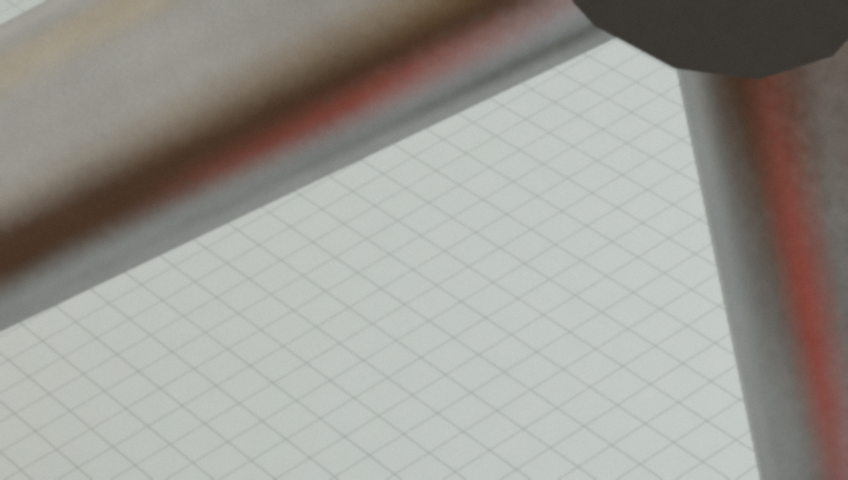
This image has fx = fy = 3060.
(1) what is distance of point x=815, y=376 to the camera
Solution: About 82.3 centimetres.
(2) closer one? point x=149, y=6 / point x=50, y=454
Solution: Point x=149, y=6.
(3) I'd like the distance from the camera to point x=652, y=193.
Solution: About 126.7 centimetres.
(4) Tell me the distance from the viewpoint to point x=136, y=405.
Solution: About 121.1 centimetres.
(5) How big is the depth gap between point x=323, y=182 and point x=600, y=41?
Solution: About 53.5 centimetres.
